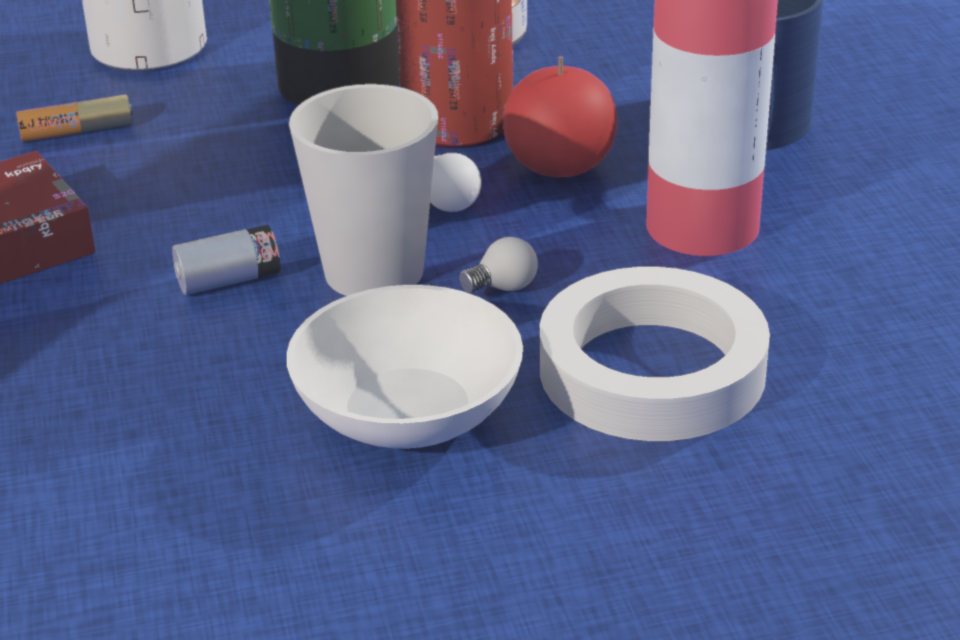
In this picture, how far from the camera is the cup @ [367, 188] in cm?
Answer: about 83.6 cm
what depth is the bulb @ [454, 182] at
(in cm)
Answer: about 93.0 cm
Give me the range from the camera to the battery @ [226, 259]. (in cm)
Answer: about 87.9 cm
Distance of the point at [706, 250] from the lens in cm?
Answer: about 90.7 cm
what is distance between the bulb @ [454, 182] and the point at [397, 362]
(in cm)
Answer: about 14.1 cm
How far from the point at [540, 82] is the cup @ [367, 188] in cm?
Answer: about 15.9 cm
